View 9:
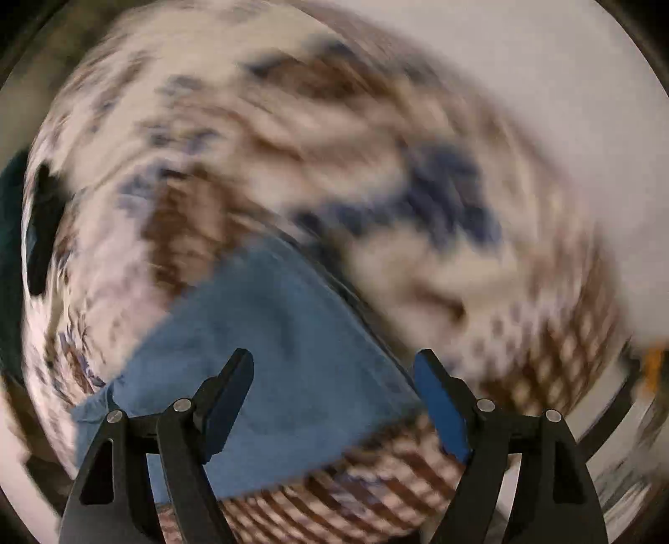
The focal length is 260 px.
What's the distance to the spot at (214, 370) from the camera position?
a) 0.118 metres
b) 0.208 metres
b
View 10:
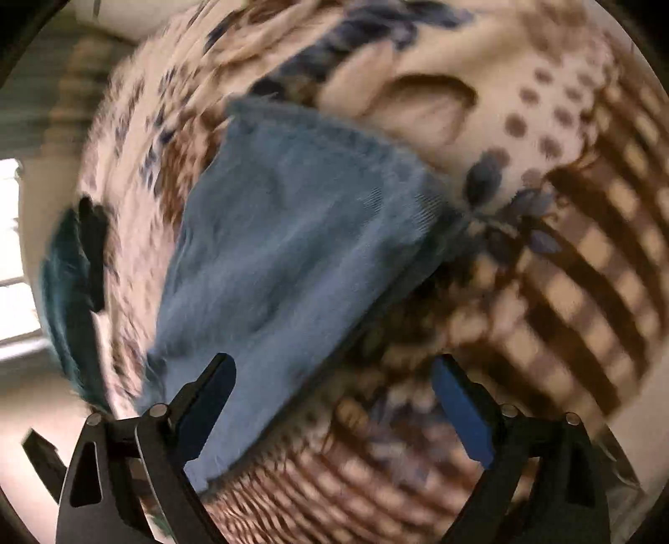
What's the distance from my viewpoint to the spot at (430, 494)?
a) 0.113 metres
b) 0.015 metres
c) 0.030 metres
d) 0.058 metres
a
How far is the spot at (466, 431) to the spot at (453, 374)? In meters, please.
0.024 metres
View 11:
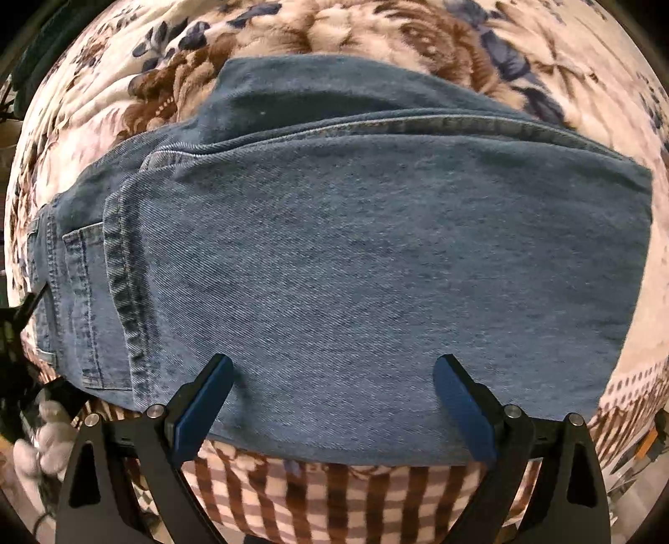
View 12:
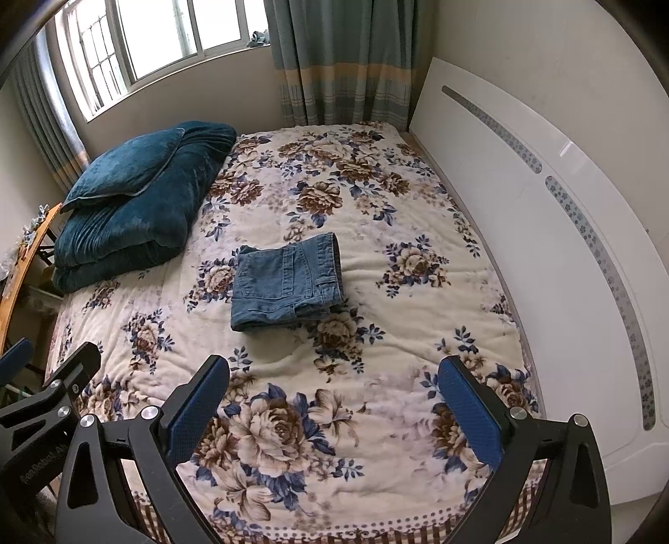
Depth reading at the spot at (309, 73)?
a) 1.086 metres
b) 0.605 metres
a
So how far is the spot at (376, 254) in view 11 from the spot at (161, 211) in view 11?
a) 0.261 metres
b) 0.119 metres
b
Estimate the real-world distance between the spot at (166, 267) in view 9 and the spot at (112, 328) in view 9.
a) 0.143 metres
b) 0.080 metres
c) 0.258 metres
a
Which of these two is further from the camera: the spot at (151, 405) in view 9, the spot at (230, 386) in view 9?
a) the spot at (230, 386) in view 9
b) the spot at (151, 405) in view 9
b
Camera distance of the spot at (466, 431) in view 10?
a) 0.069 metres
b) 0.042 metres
a
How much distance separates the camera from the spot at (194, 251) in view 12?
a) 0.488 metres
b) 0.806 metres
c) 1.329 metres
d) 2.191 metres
b
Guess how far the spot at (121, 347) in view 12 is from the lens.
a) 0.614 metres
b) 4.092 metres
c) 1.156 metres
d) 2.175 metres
a
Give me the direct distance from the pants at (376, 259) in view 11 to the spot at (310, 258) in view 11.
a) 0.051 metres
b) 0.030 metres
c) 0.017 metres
b
